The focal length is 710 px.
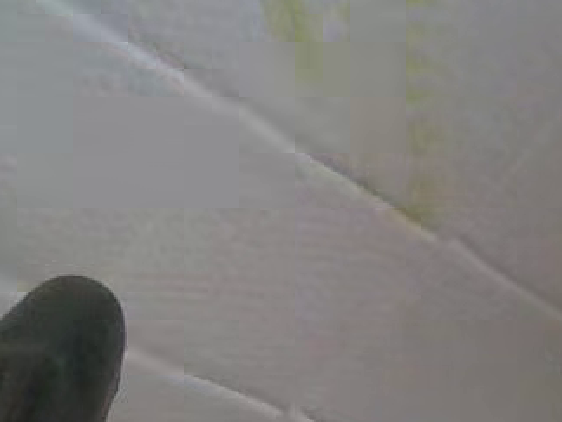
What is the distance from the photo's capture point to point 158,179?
287mm

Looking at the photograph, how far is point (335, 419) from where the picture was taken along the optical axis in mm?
355

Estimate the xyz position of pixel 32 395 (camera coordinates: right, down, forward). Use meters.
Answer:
(-0.025, 0.019, 0.069)

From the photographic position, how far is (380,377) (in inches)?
13.80

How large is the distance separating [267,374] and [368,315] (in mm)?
57

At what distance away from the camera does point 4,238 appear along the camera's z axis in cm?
28.5

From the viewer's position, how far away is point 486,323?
352 millimetres

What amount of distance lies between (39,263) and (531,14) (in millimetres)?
227

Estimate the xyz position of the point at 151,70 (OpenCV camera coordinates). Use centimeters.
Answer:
(-4.9, -5.2, 27.1)

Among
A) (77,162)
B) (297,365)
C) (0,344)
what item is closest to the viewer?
(0,344)

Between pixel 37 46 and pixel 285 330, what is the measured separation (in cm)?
16.0

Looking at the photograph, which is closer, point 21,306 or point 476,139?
point 21,306

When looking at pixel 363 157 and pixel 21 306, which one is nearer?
pixel 21 306

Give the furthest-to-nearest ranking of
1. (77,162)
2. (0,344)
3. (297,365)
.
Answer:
1. (297,365)
2. (77,162)
3. (0,344)

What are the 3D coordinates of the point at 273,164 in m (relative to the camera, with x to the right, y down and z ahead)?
(-0.004, -0.018, 0.295)

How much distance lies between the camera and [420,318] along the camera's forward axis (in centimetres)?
34.2

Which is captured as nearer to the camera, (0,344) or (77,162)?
(0,344)

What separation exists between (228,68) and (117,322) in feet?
0.632

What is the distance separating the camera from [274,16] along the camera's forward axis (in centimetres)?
27.3

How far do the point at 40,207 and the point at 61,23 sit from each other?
7.2 centimetres

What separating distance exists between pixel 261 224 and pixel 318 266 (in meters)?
0.035

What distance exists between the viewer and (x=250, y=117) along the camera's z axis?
0.285 m

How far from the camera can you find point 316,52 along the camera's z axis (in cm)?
28.1
